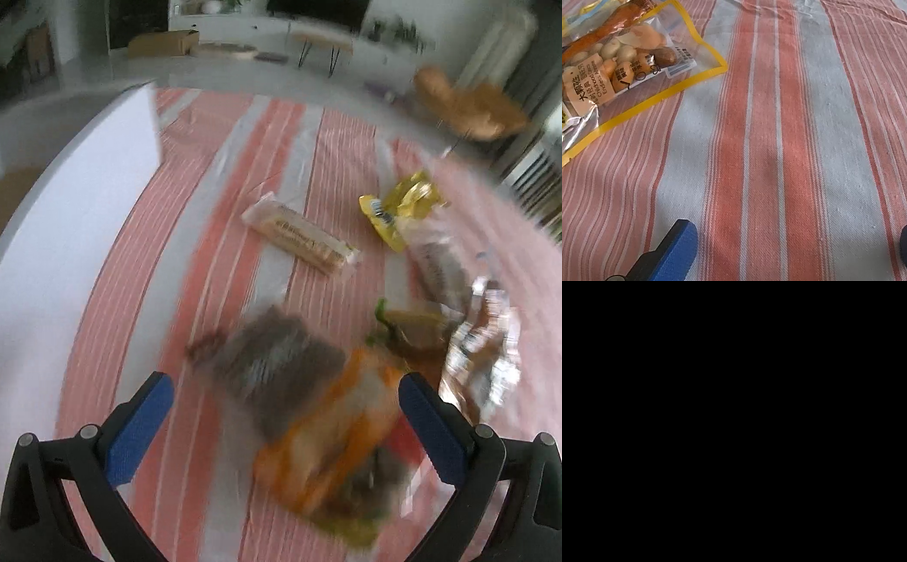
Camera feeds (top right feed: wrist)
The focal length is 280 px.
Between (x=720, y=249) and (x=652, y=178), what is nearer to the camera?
(x=720, y=249)

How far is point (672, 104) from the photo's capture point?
18.8cm

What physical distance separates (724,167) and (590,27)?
225 mm

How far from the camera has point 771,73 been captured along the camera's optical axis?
19.2 cm

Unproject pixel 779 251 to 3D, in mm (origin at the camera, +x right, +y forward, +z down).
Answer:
(19, 116, 48)

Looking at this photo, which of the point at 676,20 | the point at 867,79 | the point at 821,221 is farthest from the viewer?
the point at 676,20

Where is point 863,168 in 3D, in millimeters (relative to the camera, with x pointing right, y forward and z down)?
(66, 134, 14)

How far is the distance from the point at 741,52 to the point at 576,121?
13.2cm

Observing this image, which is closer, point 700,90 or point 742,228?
point 742,228

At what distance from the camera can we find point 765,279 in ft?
0.360

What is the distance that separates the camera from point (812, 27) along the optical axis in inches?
8.92

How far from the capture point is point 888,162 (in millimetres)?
133

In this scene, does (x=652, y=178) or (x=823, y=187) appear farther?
(x=652, y=178)

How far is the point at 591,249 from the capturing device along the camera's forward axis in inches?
5.15

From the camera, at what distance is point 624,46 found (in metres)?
0.194

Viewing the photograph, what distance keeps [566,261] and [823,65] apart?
20.8 cm

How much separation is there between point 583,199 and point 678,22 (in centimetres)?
16.0

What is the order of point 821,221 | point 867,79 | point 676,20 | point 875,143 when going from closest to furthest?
1. point 821,221
2. point 875,143
3. point 867,79
4. point 676,20

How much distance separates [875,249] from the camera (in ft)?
0.352

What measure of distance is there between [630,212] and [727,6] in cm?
22.4

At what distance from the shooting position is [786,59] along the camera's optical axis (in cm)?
20.0

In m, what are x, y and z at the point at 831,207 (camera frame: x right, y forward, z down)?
(0.045, 0.125, 0.032)

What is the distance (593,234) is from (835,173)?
0.440ft
